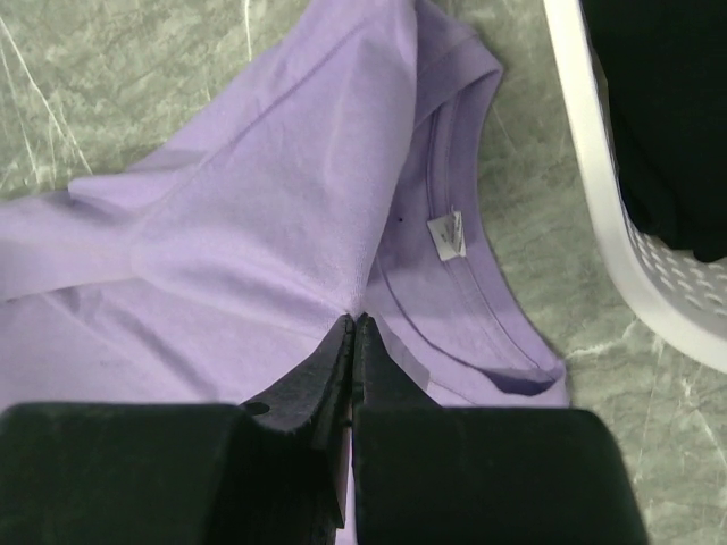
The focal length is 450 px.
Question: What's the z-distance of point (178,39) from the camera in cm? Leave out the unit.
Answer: 27.2

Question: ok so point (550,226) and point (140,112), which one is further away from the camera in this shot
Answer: point (140,112)

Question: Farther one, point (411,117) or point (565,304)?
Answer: point (565,304)

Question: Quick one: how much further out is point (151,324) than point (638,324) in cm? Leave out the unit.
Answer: 10.7

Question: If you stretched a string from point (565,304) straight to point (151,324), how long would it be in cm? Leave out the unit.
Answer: 29.8

